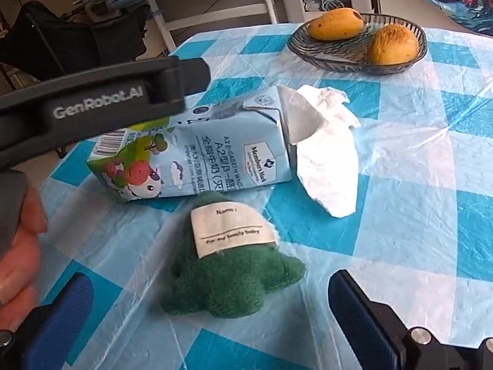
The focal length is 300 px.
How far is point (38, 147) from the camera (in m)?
0.067
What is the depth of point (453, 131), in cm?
14.9
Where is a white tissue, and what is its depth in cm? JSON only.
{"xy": [327, 160], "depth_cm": 15.8}
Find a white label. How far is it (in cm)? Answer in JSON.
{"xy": [223, 226], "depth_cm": 13.3}
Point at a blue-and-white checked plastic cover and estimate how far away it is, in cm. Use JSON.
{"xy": [451, 248], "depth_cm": 10.6}
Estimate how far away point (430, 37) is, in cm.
23.3
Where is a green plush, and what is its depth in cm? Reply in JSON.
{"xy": [228, 283], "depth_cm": 11.3}
